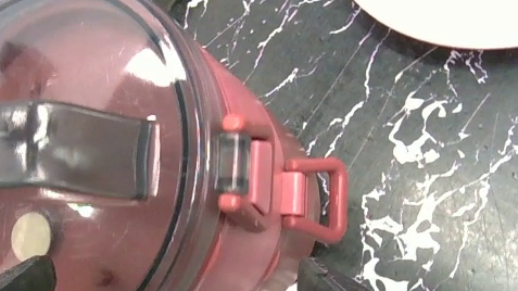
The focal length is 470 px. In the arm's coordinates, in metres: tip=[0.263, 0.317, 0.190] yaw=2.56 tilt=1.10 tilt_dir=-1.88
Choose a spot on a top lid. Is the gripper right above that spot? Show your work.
Top lid: at (52, 149)
Spot straight below the gripper: (171, 266)
Gap right in the picture ≈ -0.015 m
Gap up in the picture ≈ 0.031 m
Picture right, in the arm's axes = (cos(yaw), sin(yaw)) = (cos(2.56), sin(2.56)) = (-0.836, 0.549)
Picture up, in the arm's axes = (-sin(yaw), cos(yaw)) = (-0.549, -0.836)
Move = gap right · picture right + gap up · picture up = -0.015 · (-0.836, 0.549) + 0.031 · (-0.549, -0.836) = (-0.004, -0.034) m
Target = tip + move = (0.263, 0.317) + (-0.004, -0.034) = (0.259, 0.283) m
Distance to move = √((-0.004)² + (-0.034)²) = 0.034 m
Lined up (within 0.02 m)? 0.034 ≥ 0.02, so no
